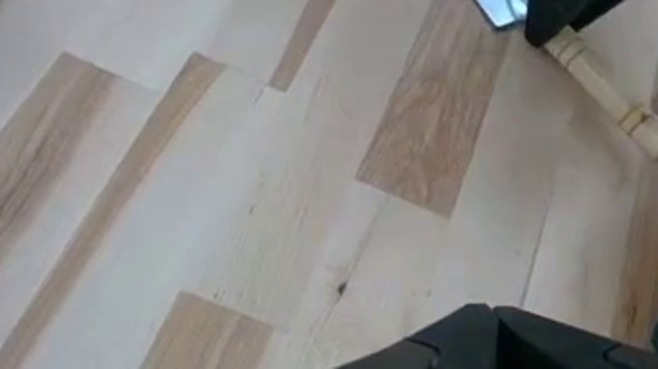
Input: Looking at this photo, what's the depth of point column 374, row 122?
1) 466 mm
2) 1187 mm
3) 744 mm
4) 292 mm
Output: 4
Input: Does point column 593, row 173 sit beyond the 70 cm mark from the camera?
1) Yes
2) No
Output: 2
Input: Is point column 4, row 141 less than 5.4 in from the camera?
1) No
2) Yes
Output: 1
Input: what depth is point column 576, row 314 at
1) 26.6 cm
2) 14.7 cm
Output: 1
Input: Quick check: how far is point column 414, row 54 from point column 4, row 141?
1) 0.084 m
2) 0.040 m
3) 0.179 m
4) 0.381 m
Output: 3
